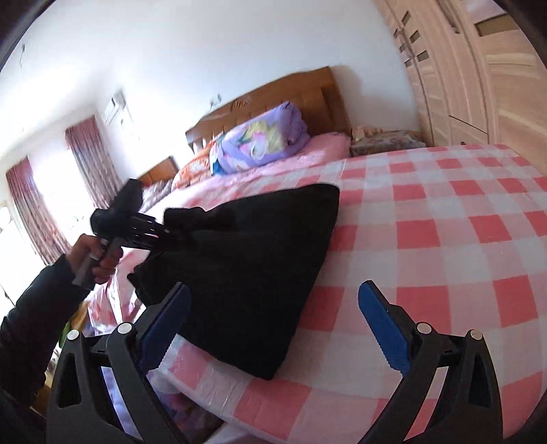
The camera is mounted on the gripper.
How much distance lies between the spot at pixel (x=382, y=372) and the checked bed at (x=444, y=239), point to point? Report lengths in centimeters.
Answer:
20 centimetres
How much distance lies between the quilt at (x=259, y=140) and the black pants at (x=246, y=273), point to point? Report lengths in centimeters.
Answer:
120 centimetres
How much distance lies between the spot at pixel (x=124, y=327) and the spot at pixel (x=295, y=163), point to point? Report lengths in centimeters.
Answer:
117 centimetres
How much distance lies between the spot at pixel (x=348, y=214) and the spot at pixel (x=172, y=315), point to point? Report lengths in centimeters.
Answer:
33 centimetres
